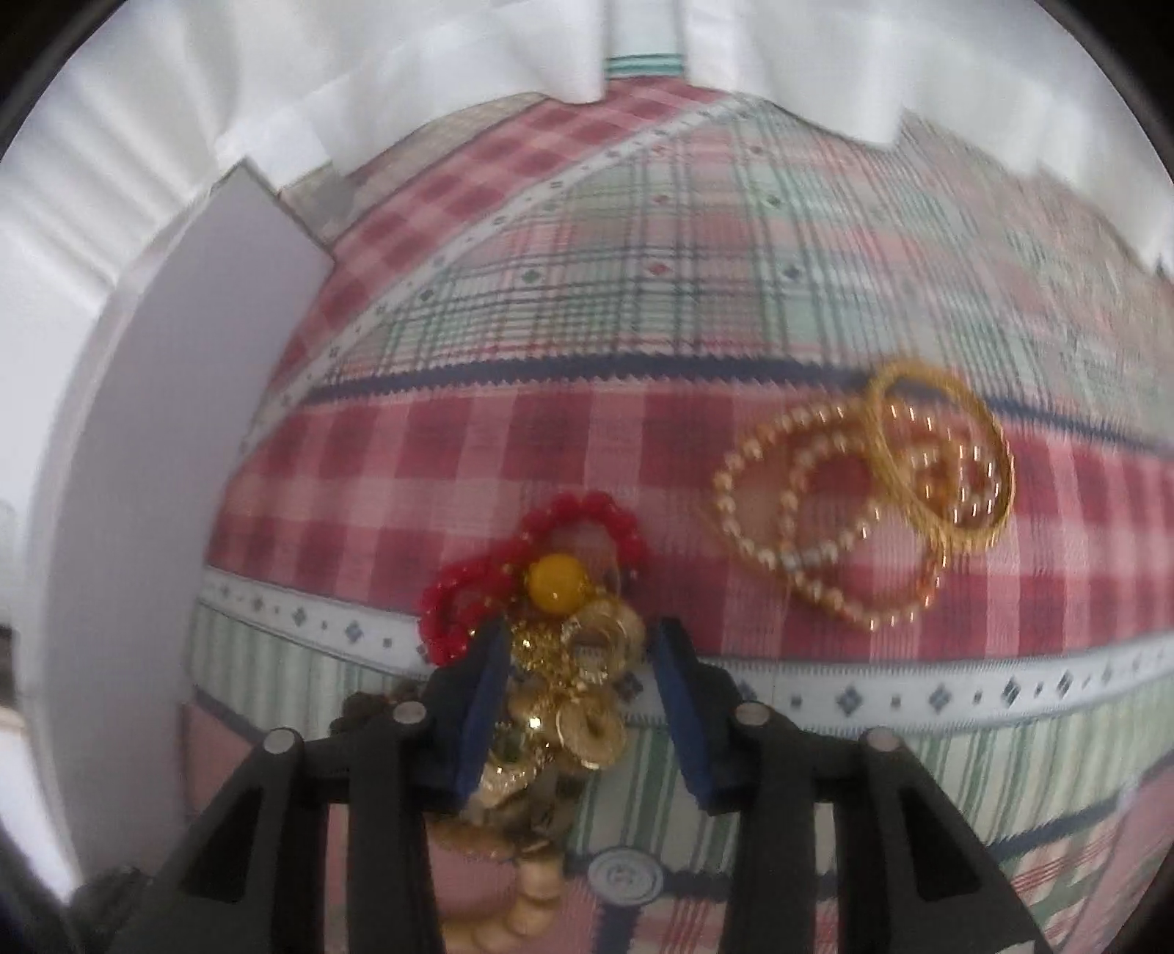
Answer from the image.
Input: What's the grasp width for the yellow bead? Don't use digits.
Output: Two centimetres
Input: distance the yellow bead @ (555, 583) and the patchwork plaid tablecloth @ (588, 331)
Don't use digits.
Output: Nine centimetres
